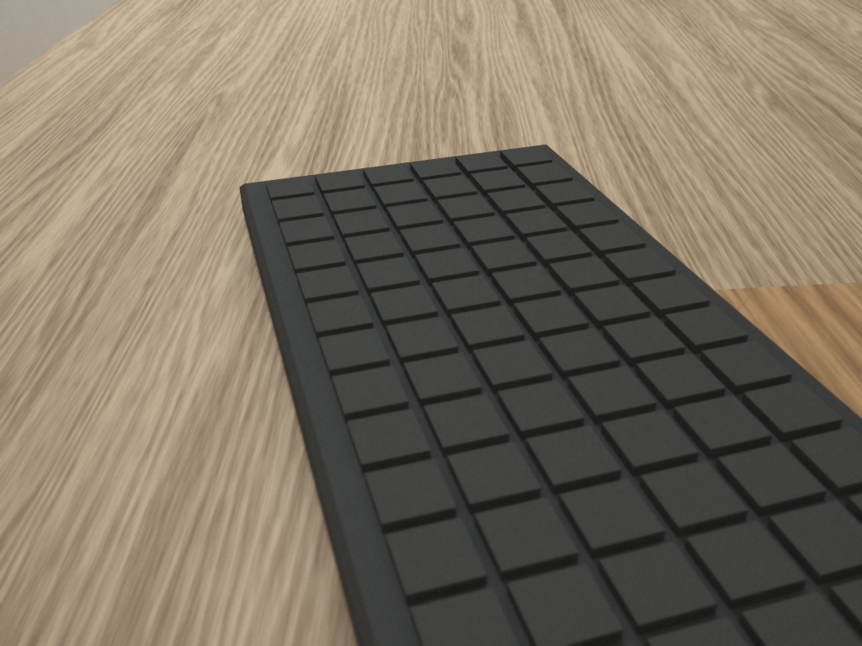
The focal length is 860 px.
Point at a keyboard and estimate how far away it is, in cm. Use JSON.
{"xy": [549, 419], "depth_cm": 20.4}
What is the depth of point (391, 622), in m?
0.160
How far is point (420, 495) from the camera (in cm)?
18.3
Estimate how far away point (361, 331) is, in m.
0.238
